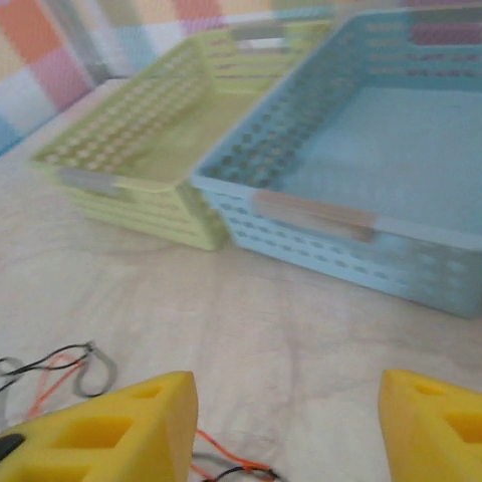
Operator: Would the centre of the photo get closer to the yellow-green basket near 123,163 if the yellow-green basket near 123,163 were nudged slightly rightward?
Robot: yes
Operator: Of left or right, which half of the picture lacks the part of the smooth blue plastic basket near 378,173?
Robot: left
